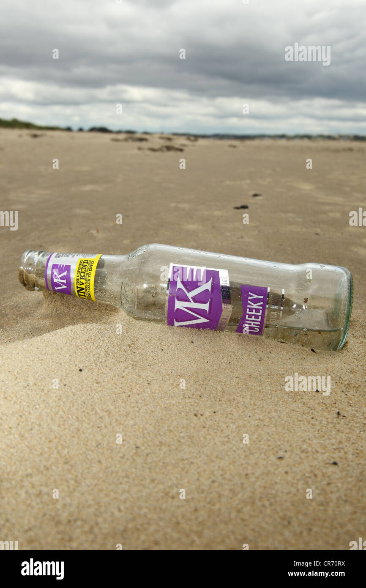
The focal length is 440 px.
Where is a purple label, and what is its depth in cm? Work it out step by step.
Location: (194, 298)
Edges: (189, 266), (199, 328)
Size in the image = sqrt((199 - 189)^2 + (328 - 266)^2) = 63 px
Physical size: about 4.1 cm
Distance = focal length * physical size / size in the image = 440 * 4.1 / 63 = 28.6 cm
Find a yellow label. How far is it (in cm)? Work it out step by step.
Location: (86, 277)
Edges: (83, 298), (88, 257)
Size in the image = sqrt((88 - 83)^2 + (298 - 257)^2) = 41 px
Physical size: about 2.8 cm
Distance = focal length * physical size / size in the image = 440 * 2.8 / 41 = 30.0 cm
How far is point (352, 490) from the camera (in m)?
0.194
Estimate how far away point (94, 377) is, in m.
0.251
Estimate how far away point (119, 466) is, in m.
0.203
